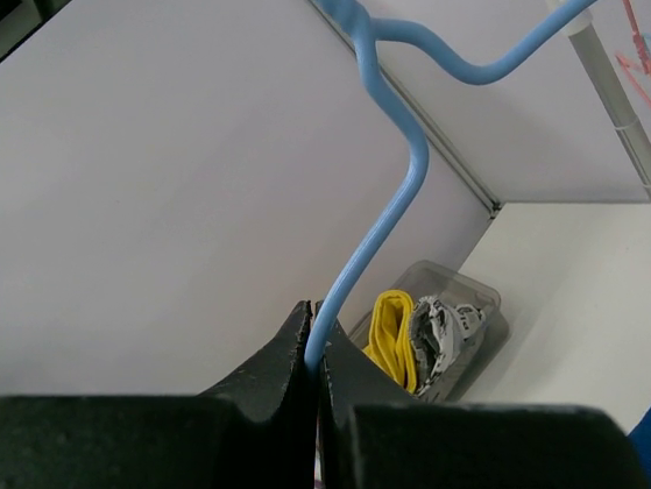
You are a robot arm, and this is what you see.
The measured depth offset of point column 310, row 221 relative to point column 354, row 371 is 90 cm.
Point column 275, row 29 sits 92 cm from the camera.
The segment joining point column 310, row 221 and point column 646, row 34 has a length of 64 cm.
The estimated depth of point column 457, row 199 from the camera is 113 cm.
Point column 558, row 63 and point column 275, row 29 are 53 cm apart.
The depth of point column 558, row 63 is 71 cm.
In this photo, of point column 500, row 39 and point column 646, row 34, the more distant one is point column 500, row 39.
